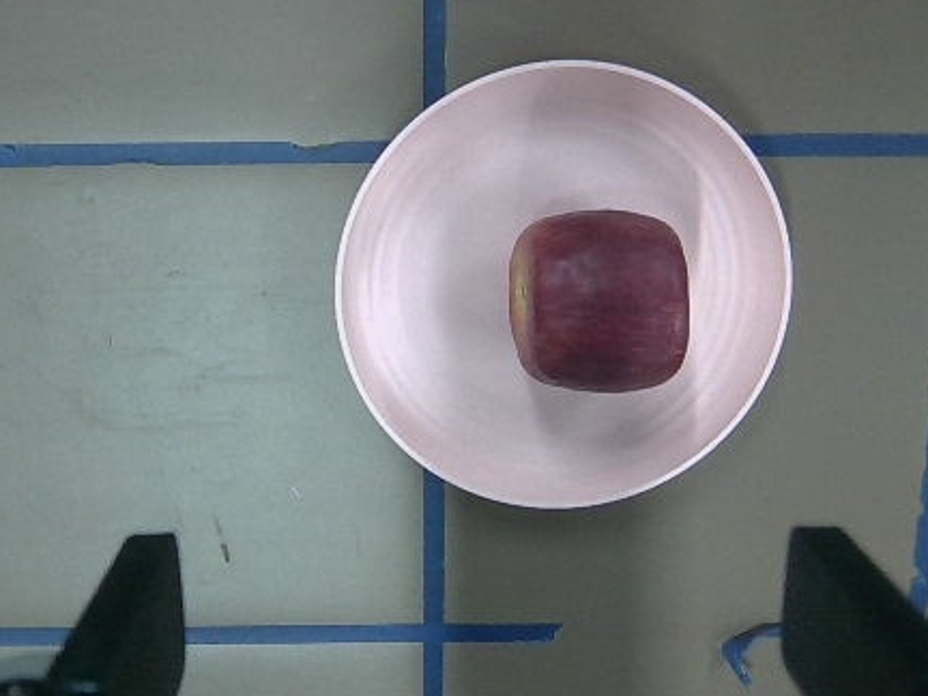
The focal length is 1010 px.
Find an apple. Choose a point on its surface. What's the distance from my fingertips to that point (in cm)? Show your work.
Where the fingertips would meet: at (480, 556), depth ≈ 15.9 cm
Apple: at (598, 278), depth ≈ 38.2 cm
Forward = object depth − fingertip depth = 38.2 − 15.9 = 22.3 cm
Right of the fingertips ≈ 6.1 cm
Down from the fingertips ≈ -5.2 cm
Straight-line distance = √(forward² + right² + down²) = √(22.3² + 6.1² + (-5.2)²) = 23.7 cm
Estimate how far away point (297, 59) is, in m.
0.439
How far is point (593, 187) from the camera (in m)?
0.446
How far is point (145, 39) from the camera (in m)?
0.437
